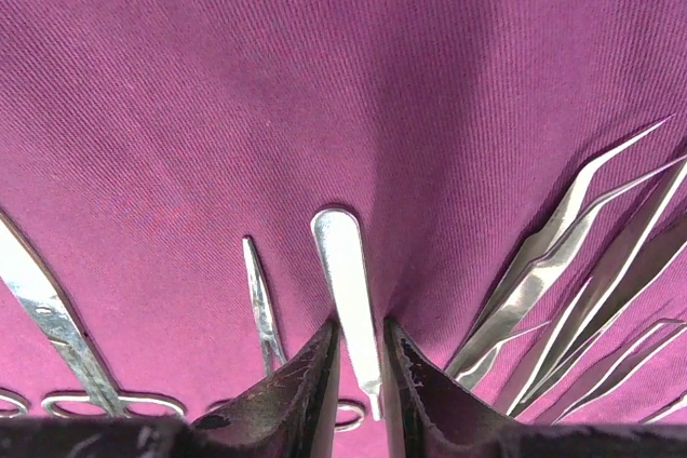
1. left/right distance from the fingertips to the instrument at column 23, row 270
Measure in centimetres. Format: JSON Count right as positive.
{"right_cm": -8.5}
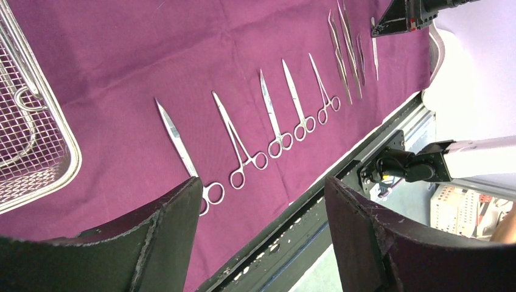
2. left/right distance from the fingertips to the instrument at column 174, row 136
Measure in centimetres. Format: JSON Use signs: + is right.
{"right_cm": -10.3}
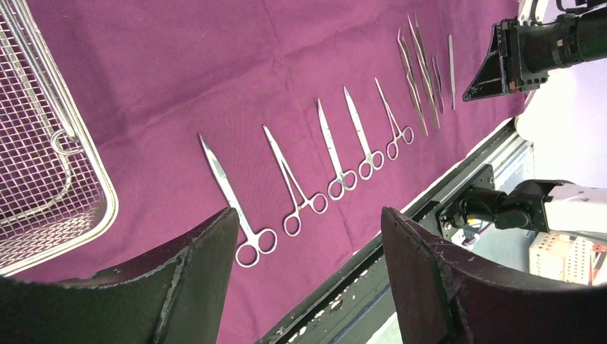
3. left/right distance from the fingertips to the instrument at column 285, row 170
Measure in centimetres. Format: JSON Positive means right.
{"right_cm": -2.8}
